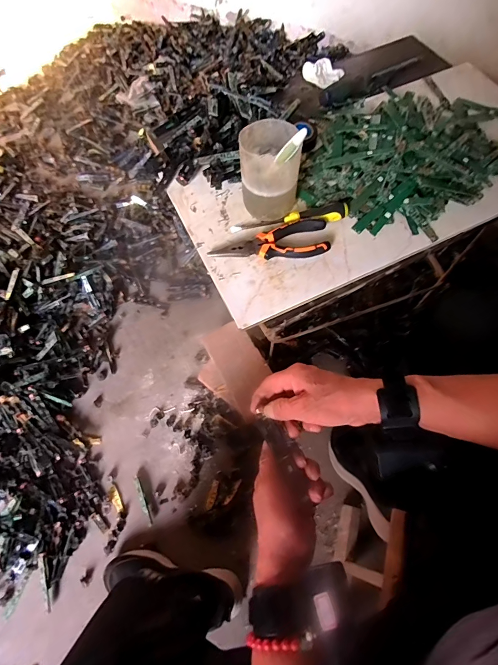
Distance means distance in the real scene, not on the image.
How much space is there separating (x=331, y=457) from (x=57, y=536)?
572 millimetres

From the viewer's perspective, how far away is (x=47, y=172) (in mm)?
1100

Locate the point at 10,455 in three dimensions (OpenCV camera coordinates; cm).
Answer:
(-50.5, 26.1, 75.8)

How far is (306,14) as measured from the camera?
1.13 meters

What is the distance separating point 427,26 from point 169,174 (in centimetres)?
105.5

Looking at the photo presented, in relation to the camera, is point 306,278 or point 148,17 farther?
point 148,17

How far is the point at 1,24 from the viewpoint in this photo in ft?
4.06

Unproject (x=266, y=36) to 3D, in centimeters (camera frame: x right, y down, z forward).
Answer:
(5.8, -98.1, 118.5)

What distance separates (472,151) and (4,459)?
1.02 metres

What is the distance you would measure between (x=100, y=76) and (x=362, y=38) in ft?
2.85

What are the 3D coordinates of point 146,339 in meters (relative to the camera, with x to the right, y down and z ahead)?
(-0.263, 0.019, 0.913)

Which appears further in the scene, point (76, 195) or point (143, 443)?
point (76, 195)

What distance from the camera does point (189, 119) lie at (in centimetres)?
56.9

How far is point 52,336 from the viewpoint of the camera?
88.3 centimetres

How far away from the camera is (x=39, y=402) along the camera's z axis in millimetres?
789

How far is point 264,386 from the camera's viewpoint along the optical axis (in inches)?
16.39

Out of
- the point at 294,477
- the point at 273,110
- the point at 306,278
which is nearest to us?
the point at 294,477

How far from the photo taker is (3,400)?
2.569ft

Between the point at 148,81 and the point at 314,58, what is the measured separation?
21.90 inches

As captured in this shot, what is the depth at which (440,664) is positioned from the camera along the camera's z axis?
0.967 ft

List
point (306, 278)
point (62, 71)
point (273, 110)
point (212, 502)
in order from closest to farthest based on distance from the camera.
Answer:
1. point (306, 278)
2. point (273, 110)
3. point (212, 502)
4. point (62, 71)

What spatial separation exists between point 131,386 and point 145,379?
0.114 ft

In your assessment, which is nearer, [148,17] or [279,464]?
[279,464]
